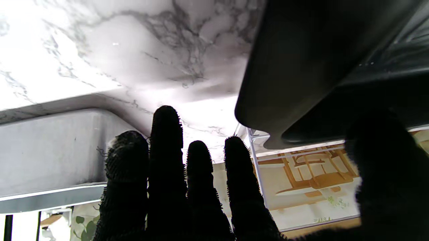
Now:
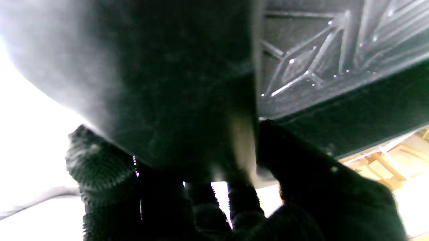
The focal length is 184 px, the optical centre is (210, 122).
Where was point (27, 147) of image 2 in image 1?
[112, 36]
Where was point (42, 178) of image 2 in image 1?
[94, 82]
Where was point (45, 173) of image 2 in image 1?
[103, 76]
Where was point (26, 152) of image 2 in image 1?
[107, 41]
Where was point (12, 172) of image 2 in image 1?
[73, 63]
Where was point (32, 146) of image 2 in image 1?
[118, 36]
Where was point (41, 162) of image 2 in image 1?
[111, 60]
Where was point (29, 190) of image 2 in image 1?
[71, 92]
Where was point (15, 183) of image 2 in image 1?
[65, 78]
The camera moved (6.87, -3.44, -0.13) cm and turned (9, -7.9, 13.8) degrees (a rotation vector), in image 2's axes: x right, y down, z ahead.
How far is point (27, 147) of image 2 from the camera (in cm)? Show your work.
In image 1: (112, 36)
Lens distortion: small
Corrected for the turn = (112, 36) rotated by (-9, 7.9, -13.8) degrees = (134, 93)
Disparity in x = 134 − 27 = 107 px
Pixels from centre = 134 − 210 = -76 px
Depth = (focal length × move right − pixels from centre × move ahead) / disparity = (184 × 6.87 − (-76) × (-0.13)) / 107 = (1264.08 − 9.88) / 107 = 1254.2 / 107 = 11.7 cm
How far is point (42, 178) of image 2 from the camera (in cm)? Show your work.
In image 1: (94, 82)
Lens distortion: small
Corrected for the turn = (94, 82) rotated by (-9, 7.9, -13.8) degrees = (125, 136)
Disparity in x = 125 − 42 = 83 px
Pixels from centre = 125 − 210 = -85 px
Depth = (focal length × move right − pixels from centre × move ahead) / disparity = (184 × 6.87 − (-85) × (-0.13)) / 83 = (1264.08 − 11.05) / 83 = 1253.03 / 83 = 15.1 cm
